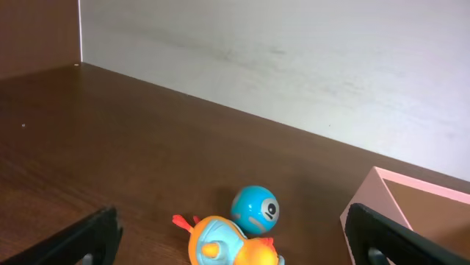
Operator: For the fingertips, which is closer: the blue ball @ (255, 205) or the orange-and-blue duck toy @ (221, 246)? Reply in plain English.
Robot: The orange-and-blue duck toy is the nearer one.
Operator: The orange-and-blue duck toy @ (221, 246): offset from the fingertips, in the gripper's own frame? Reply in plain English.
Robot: It's 1.3 cm to the left, 12.0 cm down and 8.1 cm forward in the gripper's frame.
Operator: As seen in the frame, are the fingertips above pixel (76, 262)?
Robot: Yes.
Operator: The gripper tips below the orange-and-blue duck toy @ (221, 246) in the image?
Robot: No.
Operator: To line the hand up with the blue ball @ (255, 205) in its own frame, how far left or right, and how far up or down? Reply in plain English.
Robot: To center the blue ball @ (255, 205) on the tool axis, the gripper moves 2.2 cm to the right and 12.2 cm down.
